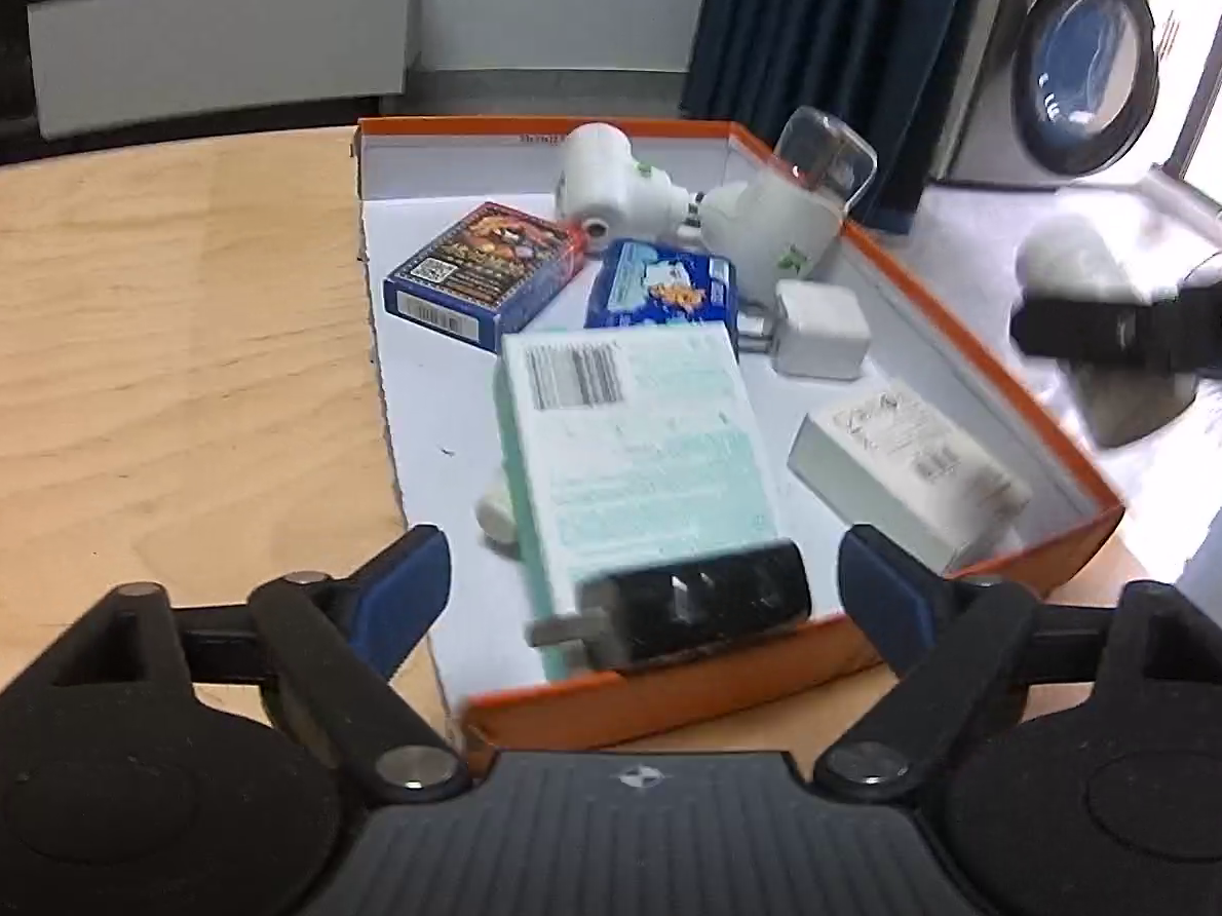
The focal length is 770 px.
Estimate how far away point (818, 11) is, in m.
1.29
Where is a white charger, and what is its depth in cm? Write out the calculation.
Pixel: (818, 331)
Endpoints: (818, 379), (825, 285)
Size in pixels = sqrt((825 - 818)**2 + (379 - 285)**2) = 94 px
Actual size ~ 4.3 cm
Depth = focal length * actual size / size in pixels = 770 * 4.3 / 94 = 35.2 cm
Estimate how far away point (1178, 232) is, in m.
2.03
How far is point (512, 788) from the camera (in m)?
0.06
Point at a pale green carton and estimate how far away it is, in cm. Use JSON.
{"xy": [634, 452], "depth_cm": 20.2}
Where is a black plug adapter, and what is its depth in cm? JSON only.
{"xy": [690, 605], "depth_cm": 16.4}
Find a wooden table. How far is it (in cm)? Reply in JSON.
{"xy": [94, 359], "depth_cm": 26.1}
